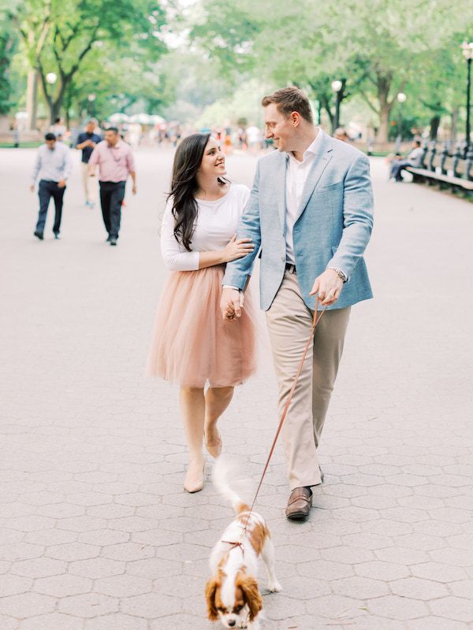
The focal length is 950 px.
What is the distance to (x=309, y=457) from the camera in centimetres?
460

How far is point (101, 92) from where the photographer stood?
77062 mm

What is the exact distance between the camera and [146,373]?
16.8 ft

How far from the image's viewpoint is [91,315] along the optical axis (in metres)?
9.51

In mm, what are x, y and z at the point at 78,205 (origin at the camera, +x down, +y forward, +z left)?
(-2446, 21219, 3541)

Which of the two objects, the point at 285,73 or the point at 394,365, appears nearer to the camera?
the point at 394,365

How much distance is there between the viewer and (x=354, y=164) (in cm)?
448

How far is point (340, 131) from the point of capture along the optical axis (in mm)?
24969

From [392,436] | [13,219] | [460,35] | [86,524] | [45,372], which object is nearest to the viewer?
[86,524]

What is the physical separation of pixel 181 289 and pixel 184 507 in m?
1.11

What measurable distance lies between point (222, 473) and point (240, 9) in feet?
184

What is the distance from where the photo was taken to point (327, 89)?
58.1 metres

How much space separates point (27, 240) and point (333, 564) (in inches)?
472

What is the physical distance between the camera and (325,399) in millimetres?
4875

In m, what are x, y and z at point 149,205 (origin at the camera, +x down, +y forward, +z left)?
(-2.47, 21.47, 1.97)

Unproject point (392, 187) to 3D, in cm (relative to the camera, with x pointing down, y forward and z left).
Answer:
(-390, 2886, -474)

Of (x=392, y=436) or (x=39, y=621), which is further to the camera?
(x=392, y=436)

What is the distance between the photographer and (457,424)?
610cm

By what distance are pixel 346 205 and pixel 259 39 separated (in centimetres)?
5255

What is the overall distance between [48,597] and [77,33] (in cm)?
5334

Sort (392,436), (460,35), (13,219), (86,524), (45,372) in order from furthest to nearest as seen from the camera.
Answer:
(460,35) > (13,219) > (45,372) > (392,436) > (86,524)

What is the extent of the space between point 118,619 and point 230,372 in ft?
5.44

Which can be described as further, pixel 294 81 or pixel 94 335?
pixel 294 81
